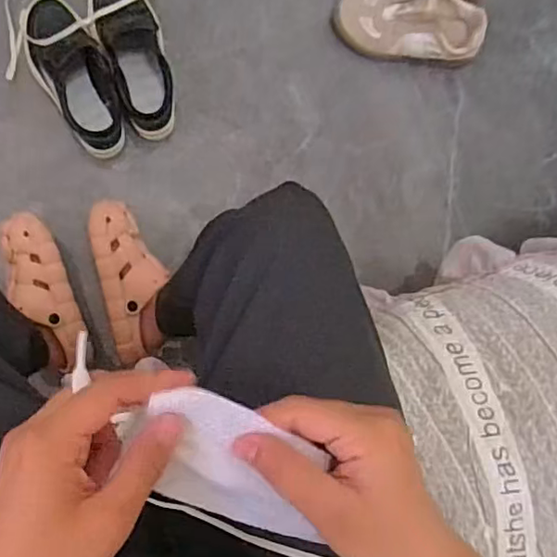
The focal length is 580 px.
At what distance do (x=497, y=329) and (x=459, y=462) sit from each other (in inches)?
5.02

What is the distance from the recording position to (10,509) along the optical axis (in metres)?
0.22

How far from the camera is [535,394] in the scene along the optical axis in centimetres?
53.0

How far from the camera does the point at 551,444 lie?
0.52 metres

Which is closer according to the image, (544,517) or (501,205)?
(544,517)

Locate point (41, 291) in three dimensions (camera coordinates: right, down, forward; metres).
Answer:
(-0.340, 0.021, 0.790)

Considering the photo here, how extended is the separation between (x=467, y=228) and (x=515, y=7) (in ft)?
1.27

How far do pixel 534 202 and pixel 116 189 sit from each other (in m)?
0.69

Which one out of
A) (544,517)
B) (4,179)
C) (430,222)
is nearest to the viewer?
(544,517)

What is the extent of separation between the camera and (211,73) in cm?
97.4

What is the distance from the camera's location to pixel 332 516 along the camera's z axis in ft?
0.79

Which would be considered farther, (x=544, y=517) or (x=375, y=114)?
(x=375, y=114)

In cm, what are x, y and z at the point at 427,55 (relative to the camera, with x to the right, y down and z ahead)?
(21.9, -33.6, 99.3)

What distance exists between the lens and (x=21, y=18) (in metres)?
0.92

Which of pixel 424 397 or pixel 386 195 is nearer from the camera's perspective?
pixel 424 397

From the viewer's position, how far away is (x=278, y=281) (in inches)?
18.45

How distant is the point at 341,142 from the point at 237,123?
171mm

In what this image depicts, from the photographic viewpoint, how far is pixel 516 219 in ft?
3.42

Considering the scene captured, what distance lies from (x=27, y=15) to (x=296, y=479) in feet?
3.02

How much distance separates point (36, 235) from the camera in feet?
2.62

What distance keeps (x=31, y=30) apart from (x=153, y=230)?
1.148 feet

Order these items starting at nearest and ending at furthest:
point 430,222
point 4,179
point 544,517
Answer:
point 544,517 → point 4,179 → point 430,222

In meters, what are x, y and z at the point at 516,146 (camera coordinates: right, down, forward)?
(0.378, -0.205, 1.052)
